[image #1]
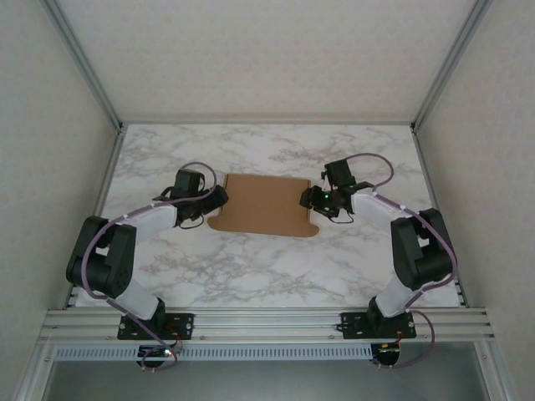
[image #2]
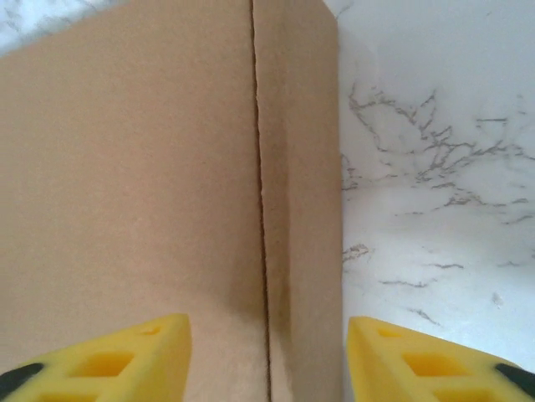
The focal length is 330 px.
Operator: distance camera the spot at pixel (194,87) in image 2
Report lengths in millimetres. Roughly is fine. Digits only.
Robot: 98
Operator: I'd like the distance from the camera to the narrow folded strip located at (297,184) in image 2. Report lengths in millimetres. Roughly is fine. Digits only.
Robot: 94
